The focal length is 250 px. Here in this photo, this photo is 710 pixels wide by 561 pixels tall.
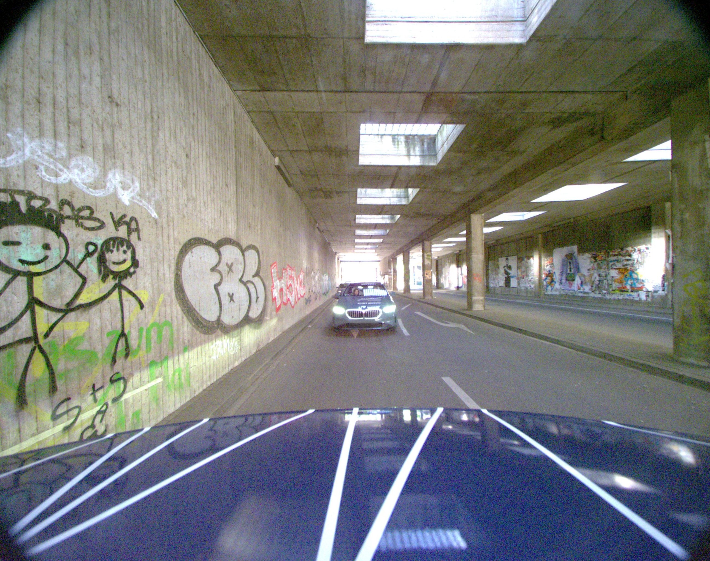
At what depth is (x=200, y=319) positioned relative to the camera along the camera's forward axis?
346 centimetres

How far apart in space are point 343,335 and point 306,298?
12.9 ft

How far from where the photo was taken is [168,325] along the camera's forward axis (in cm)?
286

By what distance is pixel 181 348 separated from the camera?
3059mm

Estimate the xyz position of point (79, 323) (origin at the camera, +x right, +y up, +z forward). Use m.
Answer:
(-2.12, -0.31, 1.91)

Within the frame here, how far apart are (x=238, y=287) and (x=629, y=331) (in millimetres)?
10469

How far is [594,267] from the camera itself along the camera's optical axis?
13805 millimetres

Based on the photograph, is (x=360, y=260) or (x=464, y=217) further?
(x=360, y=260)

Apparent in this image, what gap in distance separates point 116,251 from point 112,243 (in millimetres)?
80

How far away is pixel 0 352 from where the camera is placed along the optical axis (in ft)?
4.94

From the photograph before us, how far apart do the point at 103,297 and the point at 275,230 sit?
4.98m

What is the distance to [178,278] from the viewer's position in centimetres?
305

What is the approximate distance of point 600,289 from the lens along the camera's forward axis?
13.5 m

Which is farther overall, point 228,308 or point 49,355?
point 228,308

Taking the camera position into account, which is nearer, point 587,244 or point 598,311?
point 598,311

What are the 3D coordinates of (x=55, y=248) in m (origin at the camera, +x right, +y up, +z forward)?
(-2.16, 0.25, 1.79)

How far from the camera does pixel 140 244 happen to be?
8.24ft

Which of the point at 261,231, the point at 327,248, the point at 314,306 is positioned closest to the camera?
the point at 261,231

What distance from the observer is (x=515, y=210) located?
11971 millimetres

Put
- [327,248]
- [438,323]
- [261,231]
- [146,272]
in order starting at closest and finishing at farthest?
[146,272]
[261,231]
[438,323]
[327,248]

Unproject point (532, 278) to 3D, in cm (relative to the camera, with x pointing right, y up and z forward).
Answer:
(1327, 39, 1874)

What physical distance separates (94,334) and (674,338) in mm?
7343

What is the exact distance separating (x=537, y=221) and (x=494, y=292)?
10.3 meters
